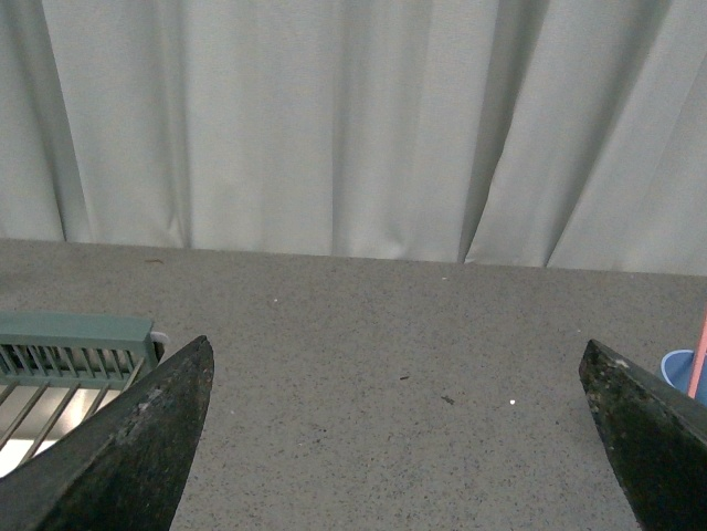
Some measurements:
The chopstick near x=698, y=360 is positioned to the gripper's right.
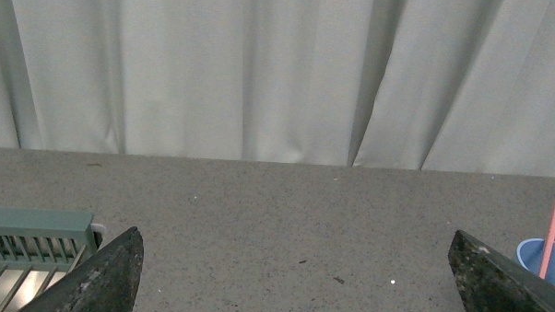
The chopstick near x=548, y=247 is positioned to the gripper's right.
